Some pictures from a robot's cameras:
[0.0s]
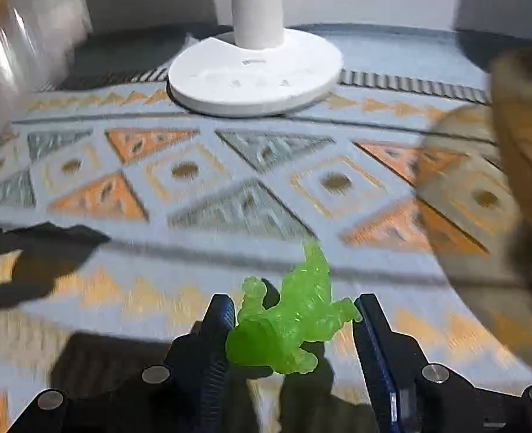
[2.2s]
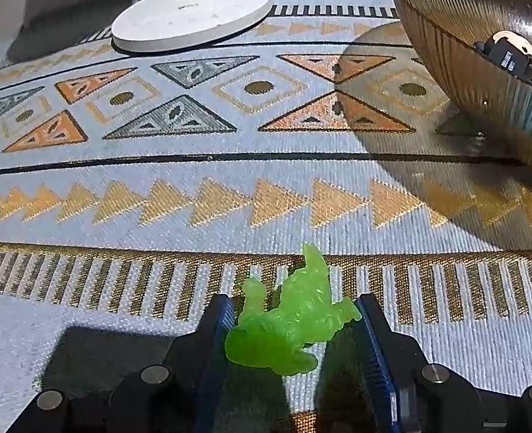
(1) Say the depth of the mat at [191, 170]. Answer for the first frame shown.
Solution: 23.5 cm
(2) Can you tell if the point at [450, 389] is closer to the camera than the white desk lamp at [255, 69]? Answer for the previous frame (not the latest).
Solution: yes
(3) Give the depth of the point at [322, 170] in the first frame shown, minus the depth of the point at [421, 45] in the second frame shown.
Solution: 8.1 cm
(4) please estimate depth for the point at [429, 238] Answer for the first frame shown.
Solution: 18.6 cm
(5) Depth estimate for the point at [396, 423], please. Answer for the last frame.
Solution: 6.5 cm
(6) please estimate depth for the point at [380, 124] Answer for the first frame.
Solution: 25.6 cm
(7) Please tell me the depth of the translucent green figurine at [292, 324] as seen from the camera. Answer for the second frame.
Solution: 10.6 cm
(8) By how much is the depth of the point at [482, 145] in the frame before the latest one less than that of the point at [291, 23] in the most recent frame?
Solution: 4.6 cm
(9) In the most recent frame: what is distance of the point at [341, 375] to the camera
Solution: 11.4 cm
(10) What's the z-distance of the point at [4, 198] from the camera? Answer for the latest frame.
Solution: 18.8 cm
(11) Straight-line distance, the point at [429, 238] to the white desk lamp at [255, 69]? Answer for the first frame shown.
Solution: 19.7 cm
